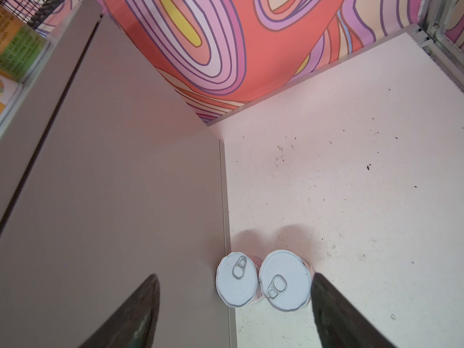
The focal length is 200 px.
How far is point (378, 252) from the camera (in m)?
0.290
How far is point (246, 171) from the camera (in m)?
0.458
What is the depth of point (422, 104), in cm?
34.0
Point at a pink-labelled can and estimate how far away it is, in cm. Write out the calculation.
Pixel: (238, 286)
Endpoints: (215, 280), (258, 279)
Size in pixels = √((258 - 215)² + (280 - 279)²) = 43 px
Actual size ≈ 7.2 cm
Depth = focal length × actual size / size in pixels = 200 × 7.2 / 43 = 33.5 cm
